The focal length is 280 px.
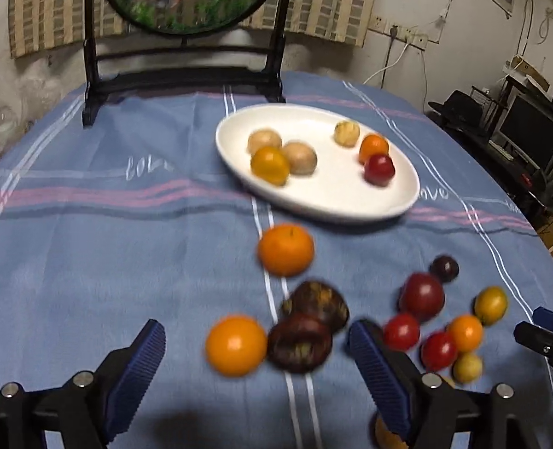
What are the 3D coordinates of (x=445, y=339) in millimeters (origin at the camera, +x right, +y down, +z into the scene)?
(130, 83, 174)

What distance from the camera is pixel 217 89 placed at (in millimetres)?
515

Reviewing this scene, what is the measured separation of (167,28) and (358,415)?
1.853ft

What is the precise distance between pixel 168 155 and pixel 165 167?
0.046 m

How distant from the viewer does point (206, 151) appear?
0.336 metres

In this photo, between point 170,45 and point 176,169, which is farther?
point 170,45

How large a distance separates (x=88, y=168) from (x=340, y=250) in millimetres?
298

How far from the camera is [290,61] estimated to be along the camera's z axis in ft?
3.443

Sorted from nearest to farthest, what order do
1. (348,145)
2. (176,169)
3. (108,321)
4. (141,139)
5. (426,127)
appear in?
(108,321), (176,169), (141,139), (348,145), (426,127)

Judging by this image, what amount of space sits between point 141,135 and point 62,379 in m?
0.313

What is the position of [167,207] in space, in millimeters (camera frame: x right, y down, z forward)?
(-102, -17, 252)

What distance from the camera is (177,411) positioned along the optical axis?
5.29 inches

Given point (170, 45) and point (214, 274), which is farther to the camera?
point (170, 45)

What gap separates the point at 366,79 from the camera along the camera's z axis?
3.445 ft

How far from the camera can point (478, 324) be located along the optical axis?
0.601 ft

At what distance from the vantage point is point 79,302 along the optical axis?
0.553 ft

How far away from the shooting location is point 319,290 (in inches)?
7.68

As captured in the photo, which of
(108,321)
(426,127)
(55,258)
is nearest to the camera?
(108,321)

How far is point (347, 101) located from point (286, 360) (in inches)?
21.36

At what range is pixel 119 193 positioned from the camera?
0.257 m

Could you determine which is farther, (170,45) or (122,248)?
(170,45)

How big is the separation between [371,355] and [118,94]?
1.946 feet

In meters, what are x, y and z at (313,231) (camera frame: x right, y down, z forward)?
(0.034, 0.006, 0.261)
